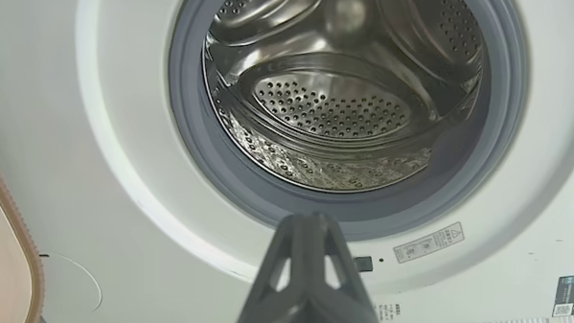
- Checking: how far is point (525, 124) from my camera right now?
- 44.3 cm
- From where this photo was taken, how far away is point (49, 70)?
- 47.2 cm
- Measure how far point (417, 30) and point (410, 15) are from each other.
- 2.6 cm
- For this image, determine the depth of point (410, 15).
- 75.7 cm
- Tell me if point (417, 30) is nearer to the camera than 100 cm. True or false?
- True
- What's the camera's distance to point (145, 292)?
- 61.0 cm
- What's the 3D distance point (49, 70) to point (525, 124)?
- 46.1 cm
- which one closer to camera, point (346, 209) or point (103, 34)?
- Point (103, 34)
